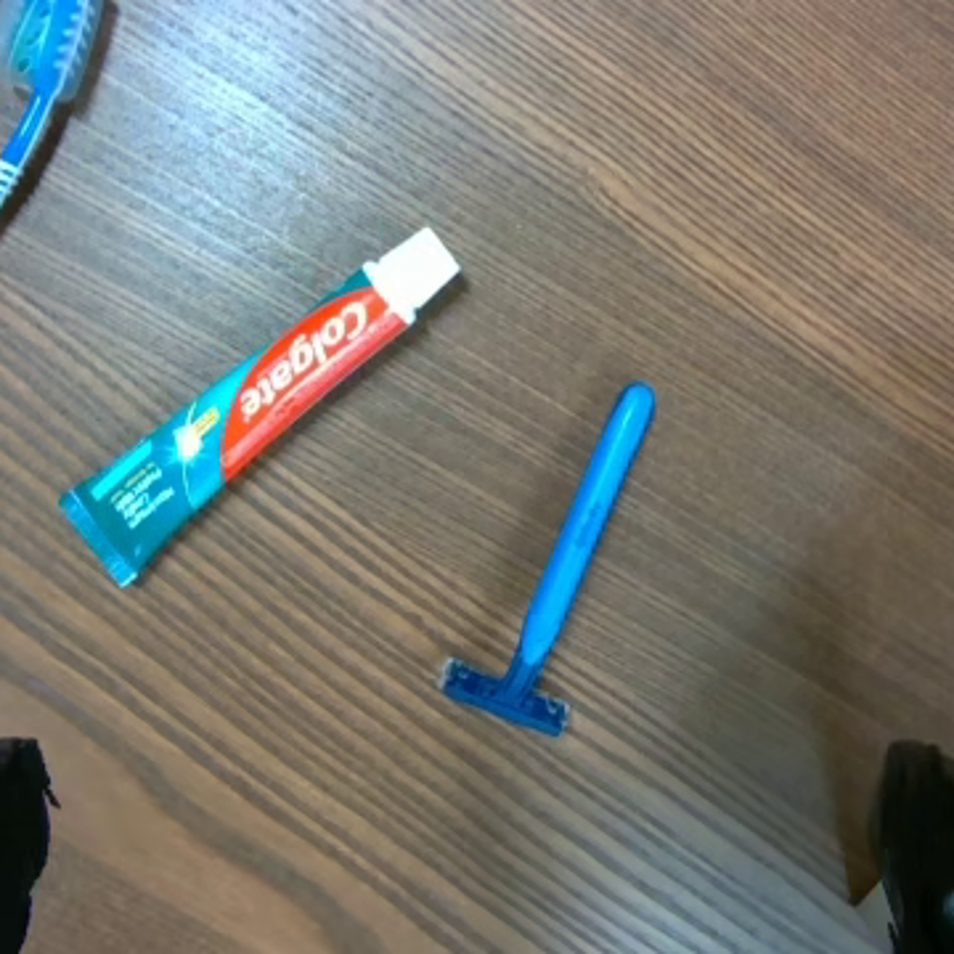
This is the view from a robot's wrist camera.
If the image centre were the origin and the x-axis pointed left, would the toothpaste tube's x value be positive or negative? positive
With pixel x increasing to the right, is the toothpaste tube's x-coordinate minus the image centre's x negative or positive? negative
